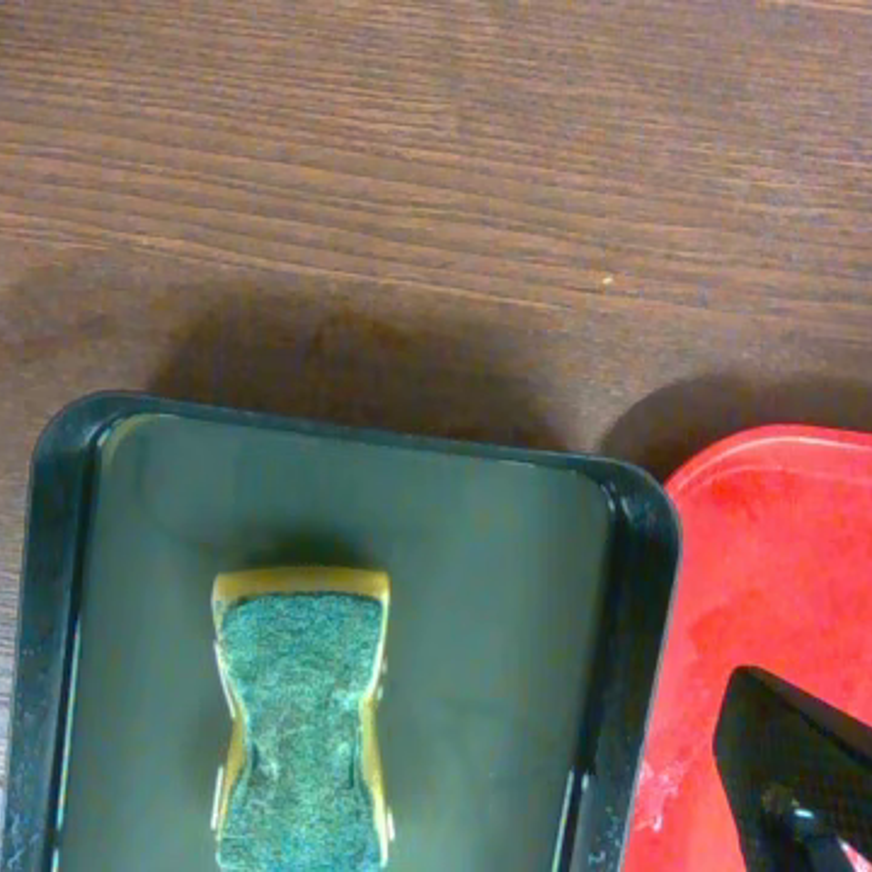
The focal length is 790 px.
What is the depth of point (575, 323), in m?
0.26
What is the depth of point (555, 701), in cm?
26.8
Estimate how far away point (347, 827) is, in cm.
24.6
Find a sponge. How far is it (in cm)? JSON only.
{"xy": [299, 822], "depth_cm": 24.5}
